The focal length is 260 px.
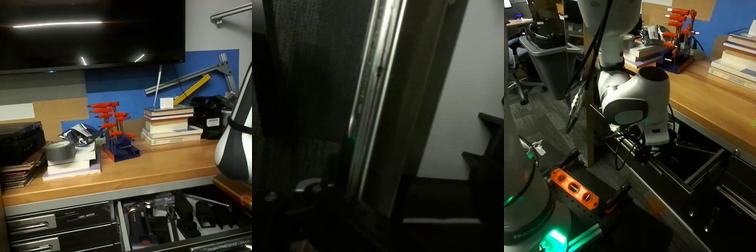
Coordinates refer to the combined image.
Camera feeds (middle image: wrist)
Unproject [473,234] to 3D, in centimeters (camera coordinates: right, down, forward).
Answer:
(3.3, 3.8, 9.1)

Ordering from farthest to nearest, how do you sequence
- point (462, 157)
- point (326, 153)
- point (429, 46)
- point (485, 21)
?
point (326, 153), point (462, 157), point (485, 21), point (429, 46)

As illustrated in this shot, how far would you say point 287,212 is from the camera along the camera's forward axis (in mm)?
106

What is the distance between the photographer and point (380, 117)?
12.5 centimetres

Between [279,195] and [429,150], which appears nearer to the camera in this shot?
[279,195]

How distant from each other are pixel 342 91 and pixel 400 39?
2.914 ft

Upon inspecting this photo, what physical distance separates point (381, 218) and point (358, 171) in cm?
4.5

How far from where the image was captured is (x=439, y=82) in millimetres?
186

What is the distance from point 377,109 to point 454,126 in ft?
0.31

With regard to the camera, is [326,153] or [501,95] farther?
[326,153]

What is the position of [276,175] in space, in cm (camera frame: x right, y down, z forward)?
(-41.3, 20.1, 102.1)

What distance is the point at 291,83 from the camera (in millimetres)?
931

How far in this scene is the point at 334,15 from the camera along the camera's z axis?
35.39 inches

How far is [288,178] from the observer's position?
3.402 feet

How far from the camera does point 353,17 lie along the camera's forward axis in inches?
36.09

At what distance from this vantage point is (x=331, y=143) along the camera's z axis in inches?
40.97

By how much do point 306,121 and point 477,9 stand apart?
2.896 feet
